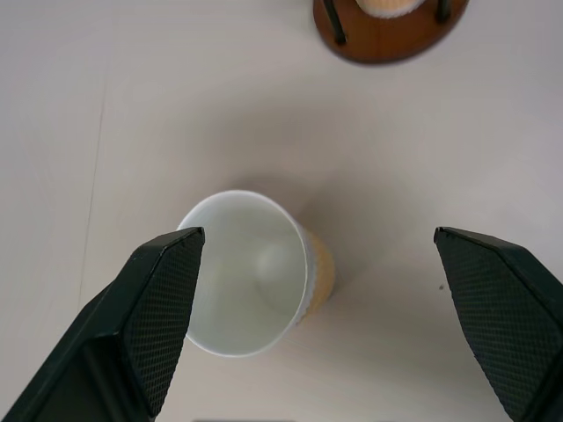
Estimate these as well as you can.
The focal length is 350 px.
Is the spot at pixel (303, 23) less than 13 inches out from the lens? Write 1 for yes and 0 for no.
1
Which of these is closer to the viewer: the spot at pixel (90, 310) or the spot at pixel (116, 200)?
The spot at pixel (90, 310).
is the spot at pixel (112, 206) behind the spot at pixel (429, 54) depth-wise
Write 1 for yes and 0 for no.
1
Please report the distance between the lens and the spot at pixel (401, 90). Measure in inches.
Roughly 8.5 inches.
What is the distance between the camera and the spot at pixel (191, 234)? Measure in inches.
Roughly 3.7 inches.
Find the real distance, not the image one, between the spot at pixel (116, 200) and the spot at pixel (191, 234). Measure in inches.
Roughly 9.3 inches.
